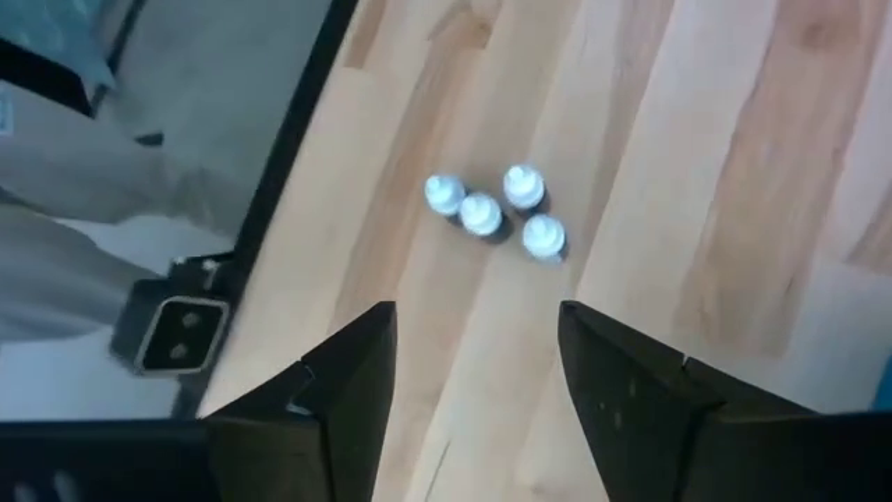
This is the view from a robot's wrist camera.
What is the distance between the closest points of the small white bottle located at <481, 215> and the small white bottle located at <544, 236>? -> 13 millimetres.
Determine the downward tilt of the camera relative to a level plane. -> 69 deg.
